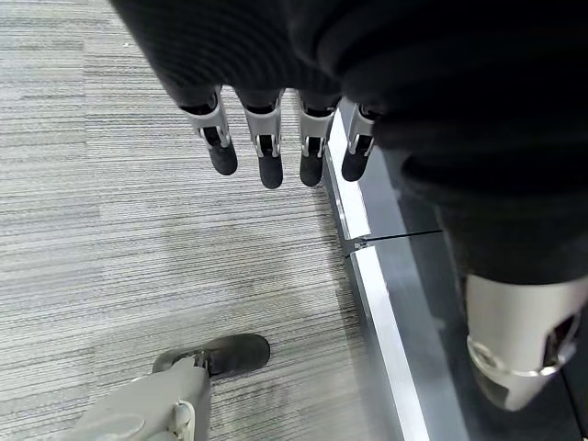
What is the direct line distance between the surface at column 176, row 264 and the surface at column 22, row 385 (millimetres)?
277 millimetres
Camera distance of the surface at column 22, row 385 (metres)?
0.426 metres
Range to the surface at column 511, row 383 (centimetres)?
7.2 centimetres
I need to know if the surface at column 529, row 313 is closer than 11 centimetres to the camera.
Yes
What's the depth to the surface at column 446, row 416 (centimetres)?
41.3 centimetres
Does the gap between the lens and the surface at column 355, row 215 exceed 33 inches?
No
